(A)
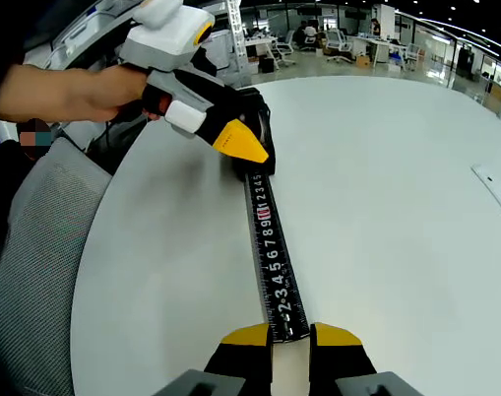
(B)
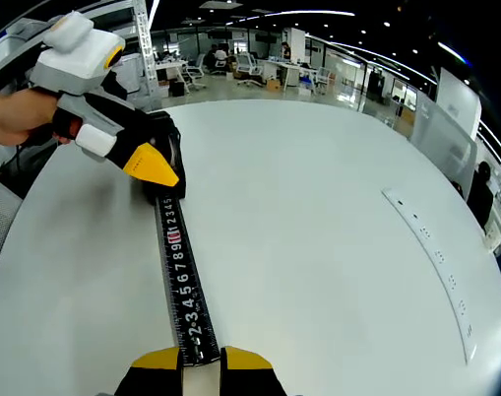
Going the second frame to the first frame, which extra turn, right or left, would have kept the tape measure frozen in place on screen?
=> right
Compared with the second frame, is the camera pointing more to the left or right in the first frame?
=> left
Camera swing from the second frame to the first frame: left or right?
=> left
